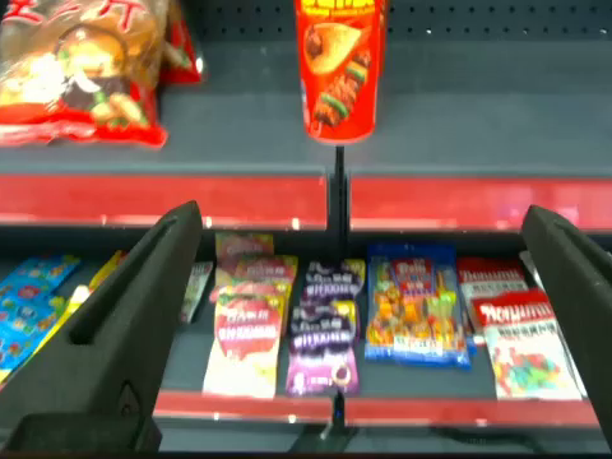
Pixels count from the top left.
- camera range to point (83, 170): 36 cm
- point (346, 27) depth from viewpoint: 30 cm
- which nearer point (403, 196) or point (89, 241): Point (403, 196)
